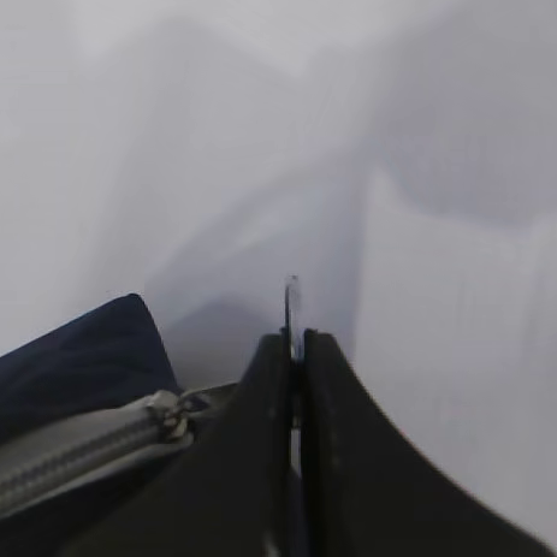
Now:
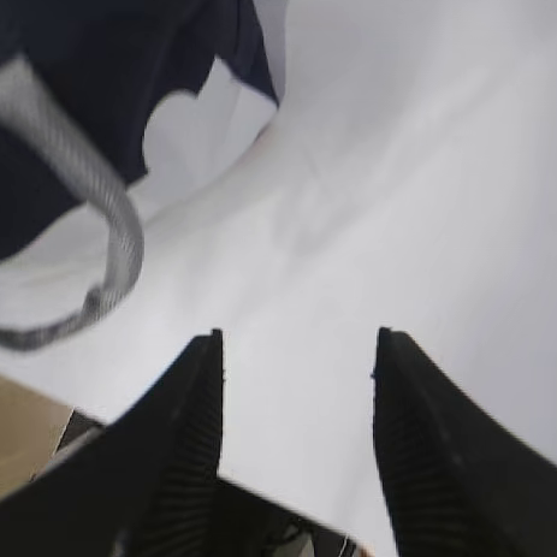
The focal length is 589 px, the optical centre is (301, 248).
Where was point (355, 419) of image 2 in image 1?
out of view
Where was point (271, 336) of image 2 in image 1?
out of view
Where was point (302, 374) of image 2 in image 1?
out of view
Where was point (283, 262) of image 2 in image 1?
out of view
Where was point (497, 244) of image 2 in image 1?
out of view
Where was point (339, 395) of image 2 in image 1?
out of view
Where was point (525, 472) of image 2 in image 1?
on the gripper
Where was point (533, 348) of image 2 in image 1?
out of view
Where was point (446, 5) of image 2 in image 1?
out of view
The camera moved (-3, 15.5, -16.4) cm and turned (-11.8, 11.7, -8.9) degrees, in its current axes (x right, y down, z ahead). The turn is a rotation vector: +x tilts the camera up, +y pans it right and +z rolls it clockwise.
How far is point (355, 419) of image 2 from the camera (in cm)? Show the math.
Same point in image 1: out of view, so can't triangulate
Depth: about 37.3 cm
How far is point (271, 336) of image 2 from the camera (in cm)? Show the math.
Same point in image 1: out of view, so can't triangulate
Depth: about 38.3 cm
